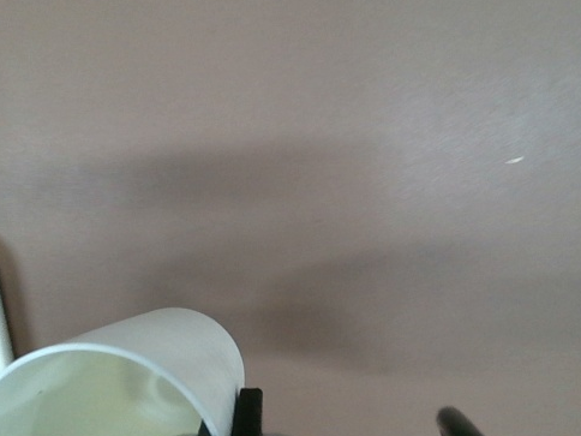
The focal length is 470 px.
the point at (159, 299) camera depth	27.1cm.
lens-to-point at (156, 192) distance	26.4cm.
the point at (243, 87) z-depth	25.3cm.
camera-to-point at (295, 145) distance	25.3cm.
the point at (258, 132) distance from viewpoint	25.5cm.
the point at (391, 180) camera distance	25.0cm.
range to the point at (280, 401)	27.0cm.
